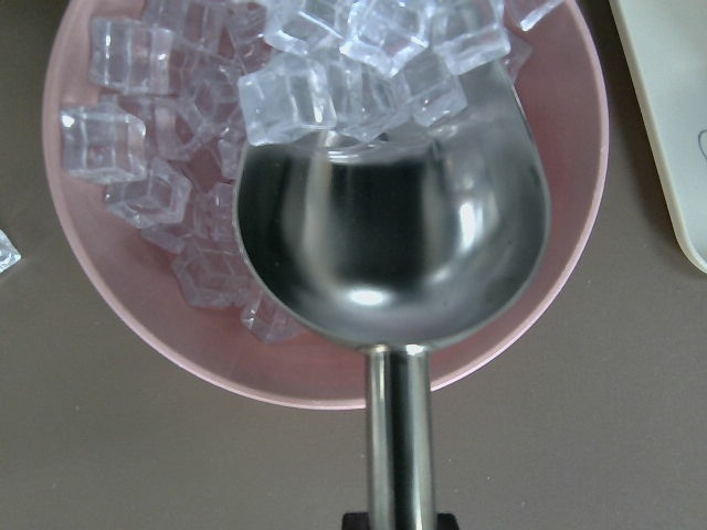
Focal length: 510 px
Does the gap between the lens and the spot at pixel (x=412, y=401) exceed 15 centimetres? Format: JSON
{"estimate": false}
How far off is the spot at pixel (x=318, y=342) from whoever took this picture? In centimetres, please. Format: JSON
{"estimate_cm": 22.8}
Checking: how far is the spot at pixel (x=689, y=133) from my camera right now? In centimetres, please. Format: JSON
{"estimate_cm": 30.0}
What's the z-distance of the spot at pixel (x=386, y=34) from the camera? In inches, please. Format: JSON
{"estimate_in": 6.7}
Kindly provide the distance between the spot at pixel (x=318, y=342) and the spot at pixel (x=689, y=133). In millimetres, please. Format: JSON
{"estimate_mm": 252}
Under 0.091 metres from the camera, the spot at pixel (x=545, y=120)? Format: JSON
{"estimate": false}
